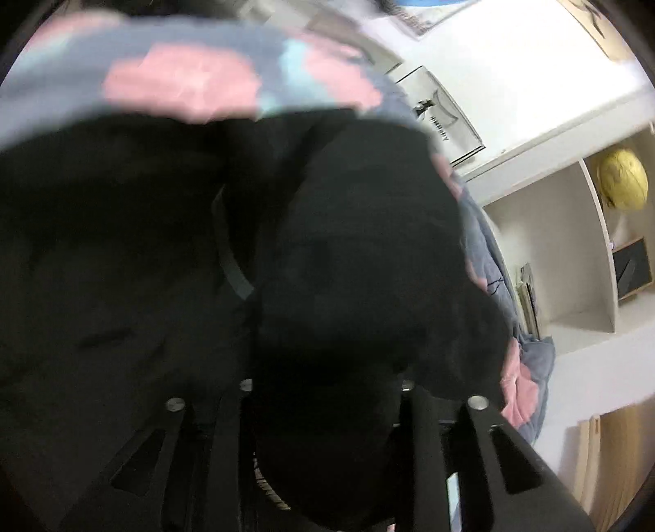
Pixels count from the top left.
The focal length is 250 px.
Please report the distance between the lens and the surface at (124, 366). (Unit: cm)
10.6 centimeters
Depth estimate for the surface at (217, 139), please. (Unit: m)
0.195 meters
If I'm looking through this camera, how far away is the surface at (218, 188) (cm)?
18.9 centimeters
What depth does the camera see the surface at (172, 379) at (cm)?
12.4 centimeters
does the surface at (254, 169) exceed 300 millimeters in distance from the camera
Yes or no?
no
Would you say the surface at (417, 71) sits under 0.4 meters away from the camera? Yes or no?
no
